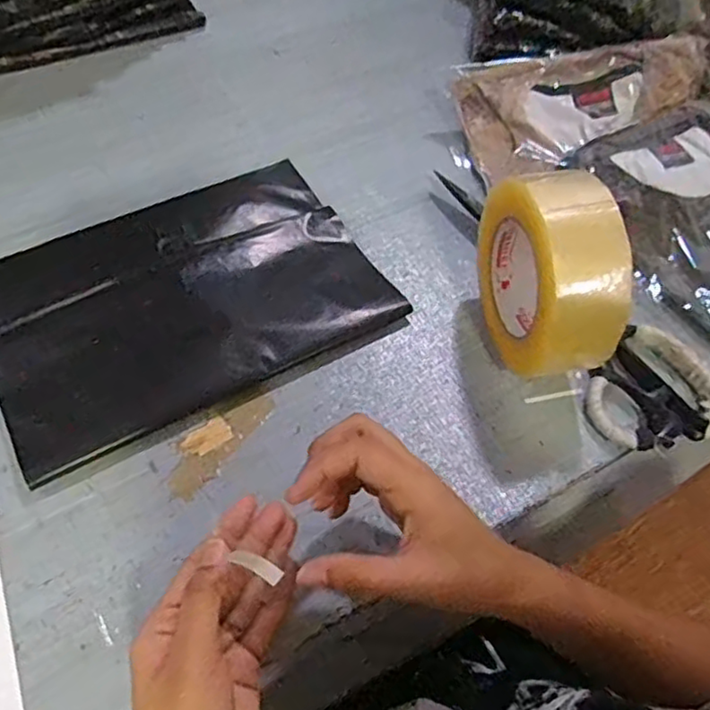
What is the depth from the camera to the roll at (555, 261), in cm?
41.9
